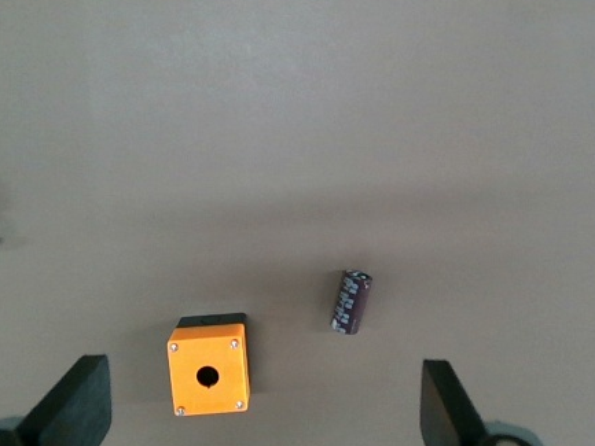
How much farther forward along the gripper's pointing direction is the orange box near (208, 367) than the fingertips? about 13.5 in
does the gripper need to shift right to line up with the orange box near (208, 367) no
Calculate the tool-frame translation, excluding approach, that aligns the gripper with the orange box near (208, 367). left by 3.2 in, down by 6.6 in
